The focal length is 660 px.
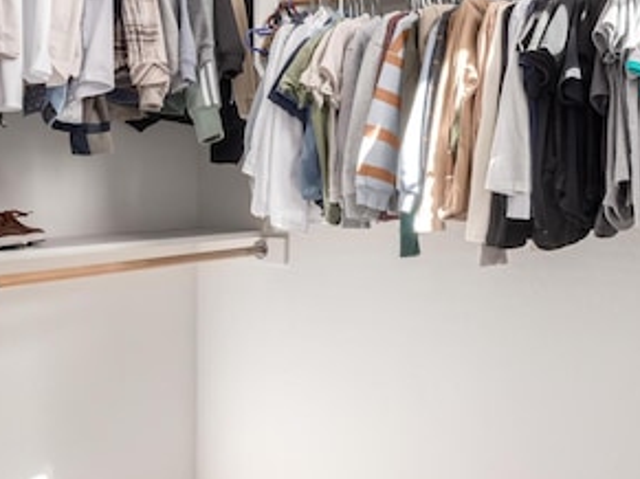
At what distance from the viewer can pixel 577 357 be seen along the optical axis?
173 centimetres

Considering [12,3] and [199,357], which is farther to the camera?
[199,357]

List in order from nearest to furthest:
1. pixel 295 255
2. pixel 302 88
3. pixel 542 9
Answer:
pixel 542 9
pixel 302 88
pixel 295 255

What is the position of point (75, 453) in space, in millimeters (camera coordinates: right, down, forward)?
(-690, 620, 2187)

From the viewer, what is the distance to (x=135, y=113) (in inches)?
75.2

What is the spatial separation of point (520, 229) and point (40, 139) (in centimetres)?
141

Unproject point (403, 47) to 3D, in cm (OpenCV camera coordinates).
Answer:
(19, -44, 147)

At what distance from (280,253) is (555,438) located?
1.03m

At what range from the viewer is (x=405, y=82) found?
4.85ft

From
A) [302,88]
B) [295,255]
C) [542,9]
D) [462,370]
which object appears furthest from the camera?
[295,255]

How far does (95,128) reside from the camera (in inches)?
72.1

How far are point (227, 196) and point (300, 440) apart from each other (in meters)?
0.87

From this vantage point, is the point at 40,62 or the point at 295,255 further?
the point at 295,255

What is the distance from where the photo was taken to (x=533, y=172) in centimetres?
127

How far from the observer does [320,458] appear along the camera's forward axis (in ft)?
7.37

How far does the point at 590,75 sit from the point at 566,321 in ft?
2.48

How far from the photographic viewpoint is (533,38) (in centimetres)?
127

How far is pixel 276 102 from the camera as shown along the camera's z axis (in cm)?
162

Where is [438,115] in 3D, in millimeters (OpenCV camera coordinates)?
(258, -268, 1390)

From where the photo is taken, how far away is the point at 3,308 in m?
1.99

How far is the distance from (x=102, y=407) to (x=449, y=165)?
143 cm

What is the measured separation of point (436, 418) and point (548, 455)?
1.13ft

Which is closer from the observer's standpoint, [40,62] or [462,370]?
[40,62]
